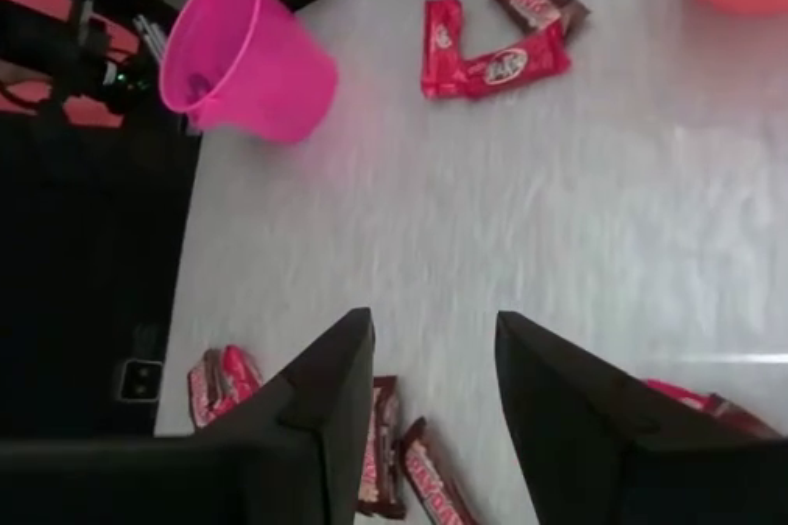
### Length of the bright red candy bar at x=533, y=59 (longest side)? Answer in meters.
About 0.074 m.

